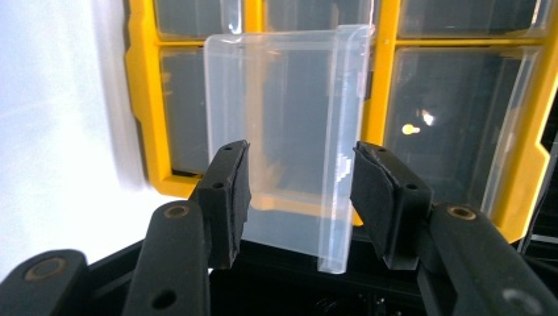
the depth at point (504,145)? 7.4 in
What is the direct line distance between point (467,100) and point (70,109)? 10.9 in
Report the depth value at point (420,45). 7.5 in
